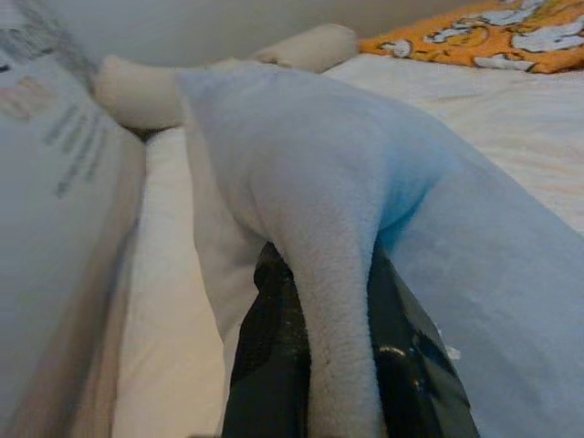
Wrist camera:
Tell me how far into the scene the surface at [99, 322] sits, measured from the camera. (Unit: centimeters) Roughly 37.7 centimeters.
The surface at [39, 109] vs the surface at [276, 338], which is nearer the lens? The surface at [276, 338] is the nearer one.
Which of the surface at [567, 27] or the surface at [518, 24] is the shorter distance from the camera? the surface at [567, 27]
How far is the surface at [61, 168] from me, looking through this camera? (Unit: centimeters) It's roughly 45.6 centimeters from the lens.
What is the distance between the camera and the surface at [115, 248]? (Unit: centimeters) It's about 47.3 centimeters away.
